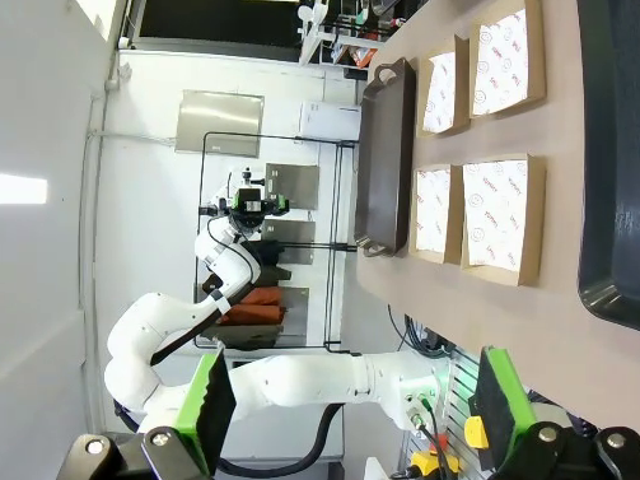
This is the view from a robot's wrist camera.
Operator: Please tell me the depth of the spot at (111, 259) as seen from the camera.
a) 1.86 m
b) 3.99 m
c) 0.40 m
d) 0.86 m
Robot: b
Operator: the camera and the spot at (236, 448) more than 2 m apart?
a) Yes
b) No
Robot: a
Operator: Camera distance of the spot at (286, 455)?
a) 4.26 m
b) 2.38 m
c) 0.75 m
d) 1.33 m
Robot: a
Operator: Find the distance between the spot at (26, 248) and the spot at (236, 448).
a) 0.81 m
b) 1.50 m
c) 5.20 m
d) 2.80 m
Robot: d
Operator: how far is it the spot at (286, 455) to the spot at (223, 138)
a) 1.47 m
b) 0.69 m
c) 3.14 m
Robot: c
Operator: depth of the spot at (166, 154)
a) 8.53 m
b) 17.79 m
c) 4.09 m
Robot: c
